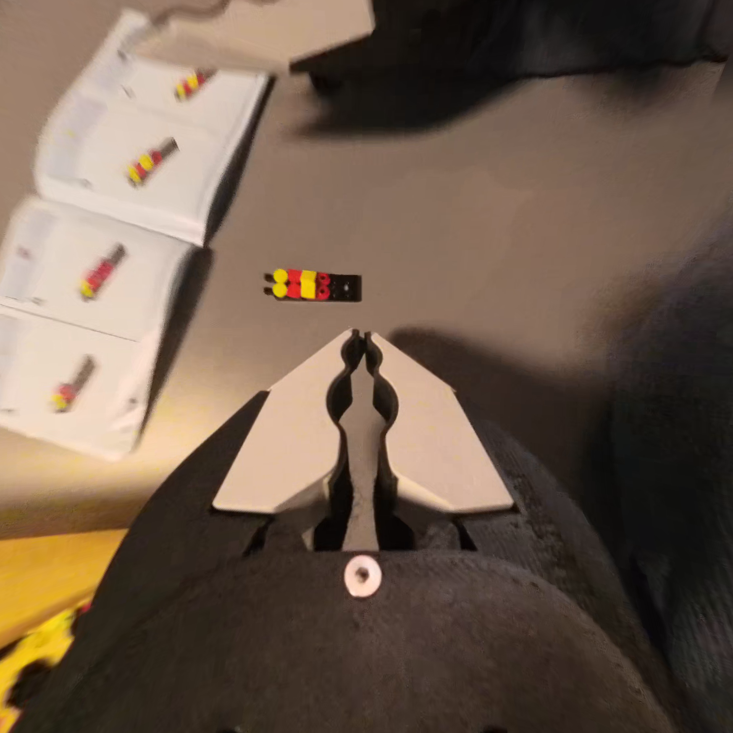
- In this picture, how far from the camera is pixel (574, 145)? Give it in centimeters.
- about 19.9 centimeters
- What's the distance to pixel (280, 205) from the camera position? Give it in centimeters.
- about 19.1 centimeters
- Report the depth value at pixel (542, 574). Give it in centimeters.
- about 5.4 centimeters
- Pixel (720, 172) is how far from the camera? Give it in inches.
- about 7.8 inches
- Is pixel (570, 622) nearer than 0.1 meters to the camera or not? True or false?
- true
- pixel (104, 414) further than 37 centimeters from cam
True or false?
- false
